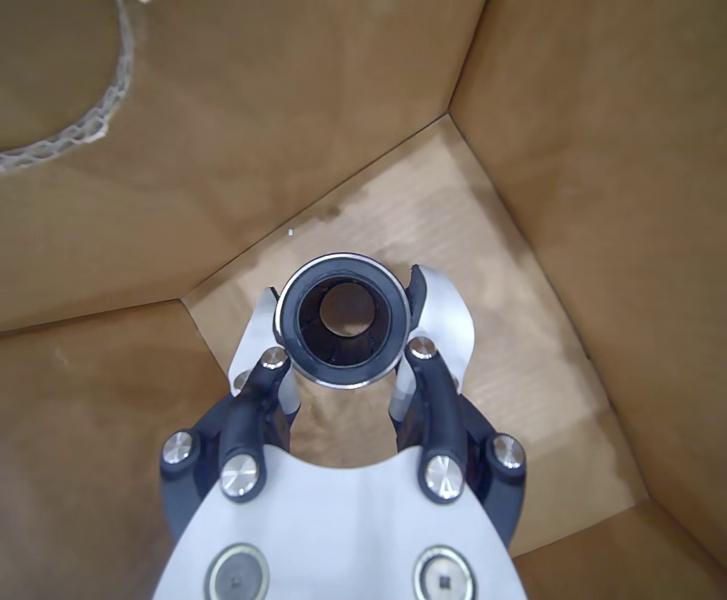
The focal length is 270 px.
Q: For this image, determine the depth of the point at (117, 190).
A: 72 mm
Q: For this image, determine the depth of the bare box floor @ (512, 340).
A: 161 mm
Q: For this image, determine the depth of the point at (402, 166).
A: 160 mm
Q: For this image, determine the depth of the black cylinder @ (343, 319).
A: 175 mm
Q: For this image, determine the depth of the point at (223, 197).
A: 108 mm
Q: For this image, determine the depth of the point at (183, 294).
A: 187 mm
